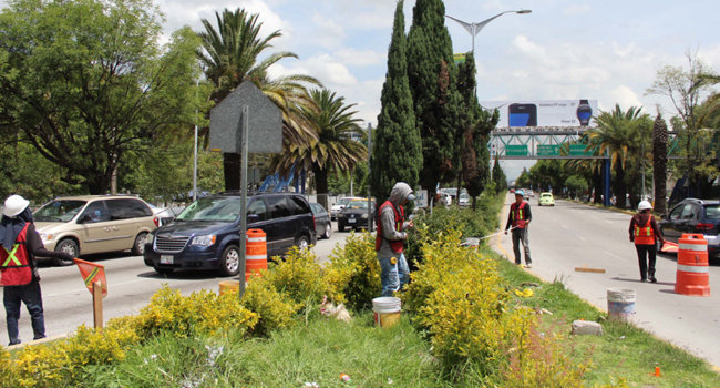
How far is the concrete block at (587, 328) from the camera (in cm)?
600.0
